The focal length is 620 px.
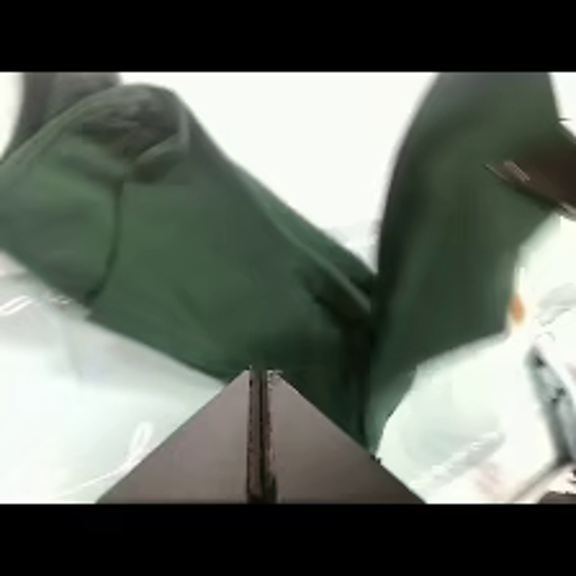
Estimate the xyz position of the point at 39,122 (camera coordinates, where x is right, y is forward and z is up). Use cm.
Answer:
(-14.3, 38.7, 11.0)

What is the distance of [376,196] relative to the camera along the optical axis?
590 mm

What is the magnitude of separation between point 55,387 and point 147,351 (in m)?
0.065

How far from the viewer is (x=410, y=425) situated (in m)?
0.559

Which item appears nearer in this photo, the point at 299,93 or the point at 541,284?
the point at 299,93

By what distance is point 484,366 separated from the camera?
25.67 inches

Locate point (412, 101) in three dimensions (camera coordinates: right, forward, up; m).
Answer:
(0.154, 0.659, 0.210)

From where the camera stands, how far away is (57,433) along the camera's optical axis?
0.361 metres

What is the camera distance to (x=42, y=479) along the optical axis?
351mm

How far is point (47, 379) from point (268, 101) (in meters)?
0.297

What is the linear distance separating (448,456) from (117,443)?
33.8 cm

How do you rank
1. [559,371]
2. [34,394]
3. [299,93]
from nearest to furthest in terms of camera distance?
[34,394]
[299,93]
[559,371]

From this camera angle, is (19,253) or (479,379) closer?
(19,253)

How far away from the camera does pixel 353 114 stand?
59.2 centimetres

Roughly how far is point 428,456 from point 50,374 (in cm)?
35.5

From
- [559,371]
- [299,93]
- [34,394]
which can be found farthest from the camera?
[559,371]

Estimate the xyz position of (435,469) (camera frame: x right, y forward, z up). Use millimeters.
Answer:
(154, 570, -158)

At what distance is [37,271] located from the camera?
0.367 metres

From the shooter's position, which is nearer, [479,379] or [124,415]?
[124,415]

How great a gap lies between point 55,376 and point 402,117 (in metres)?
0.449

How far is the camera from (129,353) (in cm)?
40.0

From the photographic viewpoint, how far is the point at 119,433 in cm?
38.5

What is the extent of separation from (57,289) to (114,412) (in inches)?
3.31
